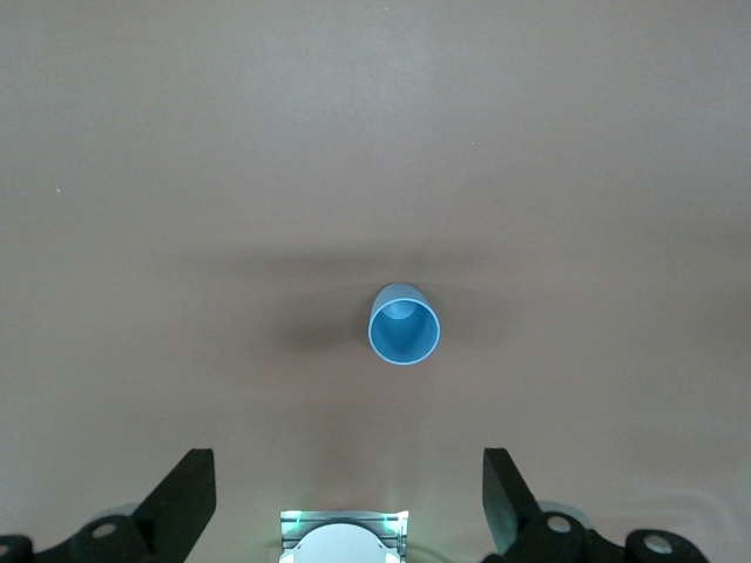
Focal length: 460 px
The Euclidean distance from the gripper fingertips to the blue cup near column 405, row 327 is 16.5 inches.
